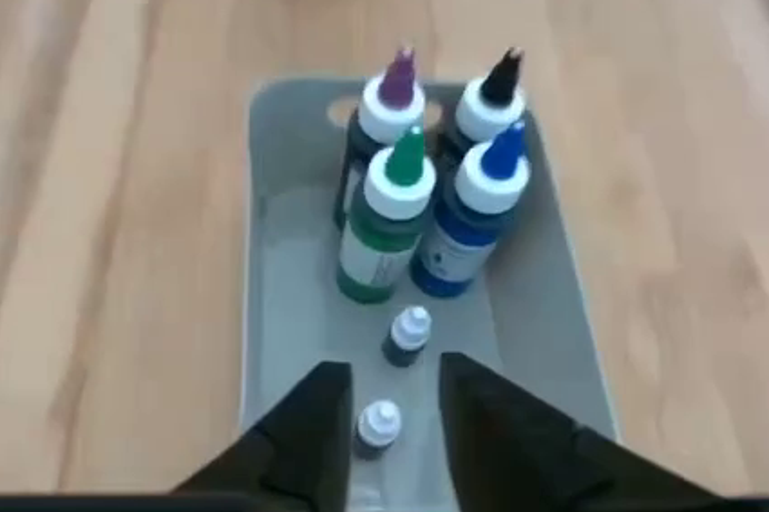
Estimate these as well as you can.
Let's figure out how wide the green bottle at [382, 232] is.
3.1cm

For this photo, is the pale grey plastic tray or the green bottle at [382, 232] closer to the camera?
The green bottle is closer.

